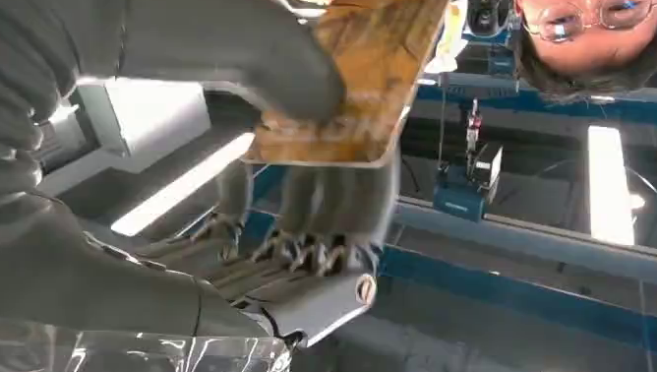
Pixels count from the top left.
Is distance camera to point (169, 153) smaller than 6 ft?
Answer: No
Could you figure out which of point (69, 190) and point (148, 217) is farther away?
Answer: Point (69, 190)
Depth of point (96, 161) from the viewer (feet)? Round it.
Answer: Approximately 13 ft
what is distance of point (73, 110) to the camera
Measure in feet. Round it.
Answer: Approximately 13 ft
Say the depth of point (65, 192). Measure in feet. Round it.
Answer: Approximately 12 ft
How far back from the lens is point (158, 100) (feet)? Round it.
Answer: Approximately 12 ft
